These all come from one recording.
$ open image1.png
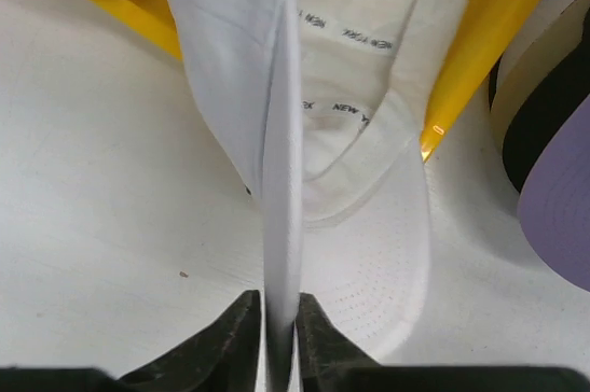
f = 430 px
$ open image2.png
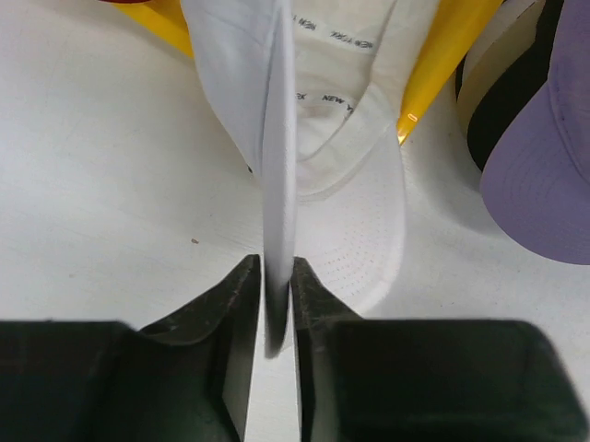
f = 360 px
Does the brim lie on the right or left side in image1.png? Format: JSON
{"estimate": "right"}

